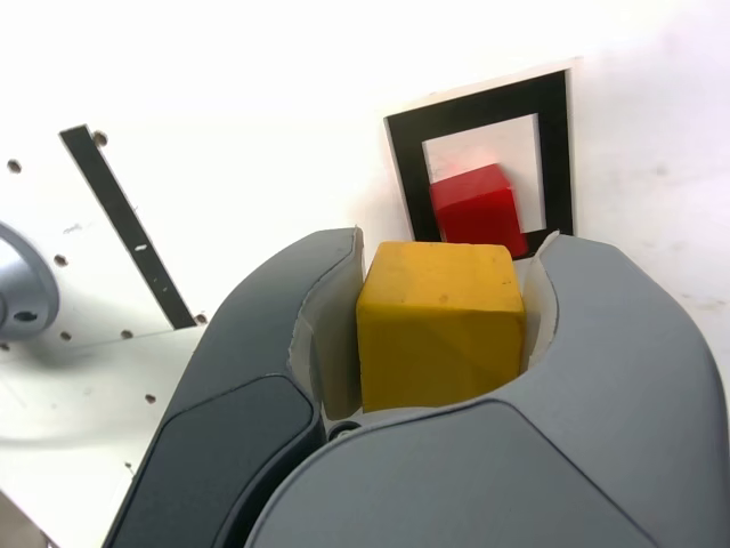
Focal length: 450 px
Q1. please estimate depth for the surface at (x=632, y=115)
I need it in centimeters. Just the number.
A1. 23.7

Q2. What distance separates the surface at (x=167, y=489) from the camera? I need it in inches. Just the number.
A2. 2.4

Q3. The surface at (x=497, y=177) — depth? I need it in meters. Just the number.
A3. 0.239

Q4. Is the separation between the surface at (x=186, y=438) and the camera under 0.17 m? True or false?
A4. true

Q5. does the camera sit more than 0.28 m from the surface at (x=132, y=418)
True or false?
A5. true

